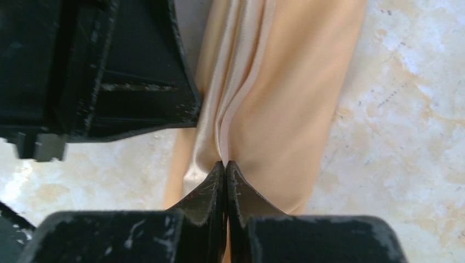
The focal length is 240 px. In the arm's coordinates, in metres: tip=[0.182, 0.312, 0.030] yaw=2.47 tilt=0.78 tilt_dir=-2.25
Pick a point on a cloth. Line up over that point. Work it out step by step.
Cloth: at (278, 46)
Where the gripper would land: (226, 159)
Gap right in the picture ≈ 0.033 m
Gap up in the picture ≈ 0.075 m
Picture right, in the arm's axes = (cos(yaw), sin(yaw)) = (cos(2.47), sin(2.47)) = (-0.783, 0.622)
Picture up, in the arm's axes = (-sin(yaw), cos(yaw)) = (-0.622, -0.783)
Move = gap right × picture right + gap up × picture up = 0.033 × (-0.783, 0.622) + 0.075 × (-0.622, -0.783) = (-0.072, -0.038) m
New position = tip + move = (0.182, 0.312) + (-0.072, -0.038) = (0.110, 0.274) m
Length of the move = √((-0.072)² + (-0.038)²) = 0.081 m
Lined up to begin with (within 0.02 m)? 0.081 ≥ 0.02, so no
